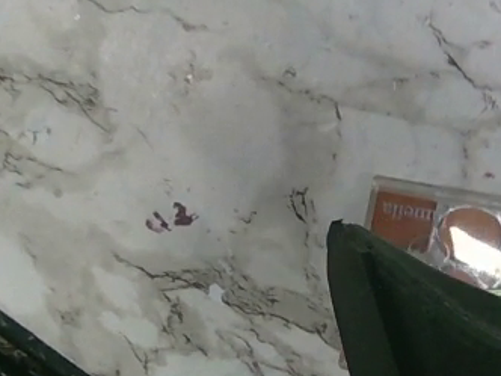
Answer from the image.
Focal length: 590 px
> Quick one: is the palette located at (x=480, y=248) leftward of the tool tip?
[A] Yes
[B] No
[B] No
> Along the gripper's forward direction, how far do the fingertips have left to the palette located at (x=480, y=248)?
1.9 cm
